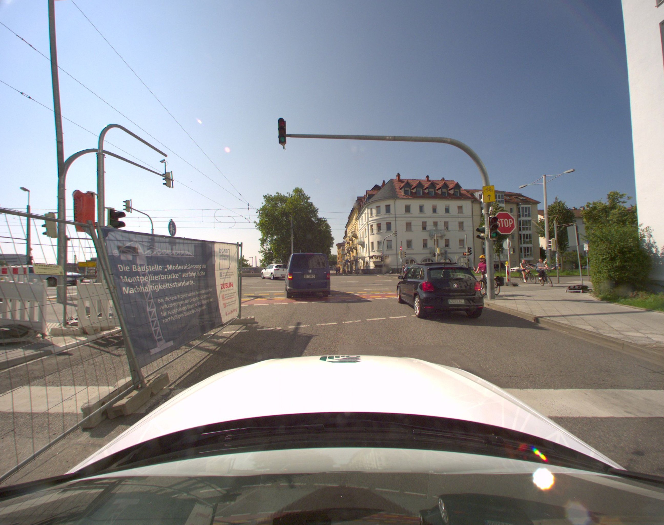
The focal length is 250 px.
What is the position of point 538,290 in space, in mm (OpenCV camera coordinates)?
(10214, 1460, 12542)

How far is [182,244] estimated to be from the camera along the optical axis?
4204 mm

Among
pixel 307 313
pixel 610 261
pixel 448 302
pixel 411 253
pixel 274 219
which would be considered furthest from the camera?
pixel 411 253

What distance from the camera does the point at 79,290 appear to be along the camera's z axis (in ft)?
16.8

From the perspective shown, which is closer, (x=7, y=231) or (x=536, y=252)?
(x=7, y=231)

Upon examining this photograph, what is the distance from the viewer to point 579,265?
36.3 ft

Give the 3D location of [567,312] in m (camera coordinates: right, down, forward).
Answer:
(6.00, 1.32, 6.45)

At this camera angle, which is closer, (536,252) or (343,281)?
(343,281)

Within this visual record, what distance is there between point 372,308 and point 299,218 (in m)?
37.6

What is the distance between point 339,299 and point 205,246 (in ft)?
21.0

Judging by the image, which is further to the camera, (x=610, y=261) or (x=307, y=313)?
(x=610, y=261)

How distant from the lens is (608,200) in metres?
18.1

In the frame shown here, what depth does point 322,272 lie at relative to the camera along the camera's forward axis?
398 inches

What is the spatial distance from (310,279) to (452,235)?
46389mm

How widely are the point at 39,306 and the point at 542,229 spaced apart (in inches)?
1675

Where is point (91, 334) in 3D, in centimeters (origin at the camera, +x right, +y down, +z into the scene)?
(-508, 150, 514)

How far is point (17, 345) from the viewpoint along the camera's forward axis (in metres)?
4.42

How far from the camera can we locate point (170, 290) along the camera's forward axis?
373 cm

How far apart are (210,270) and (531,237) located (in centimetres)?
6334

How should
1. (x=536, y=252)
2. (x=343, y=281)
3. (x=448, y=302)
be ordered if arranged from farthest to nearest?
(x=536, y=252) > (x=343, y=281) > (x=448, y=302)

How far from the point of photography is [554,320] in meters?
5.80

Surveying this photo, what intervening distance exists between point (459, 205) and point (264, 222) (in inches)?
1509

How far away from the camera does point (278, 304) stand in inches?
350
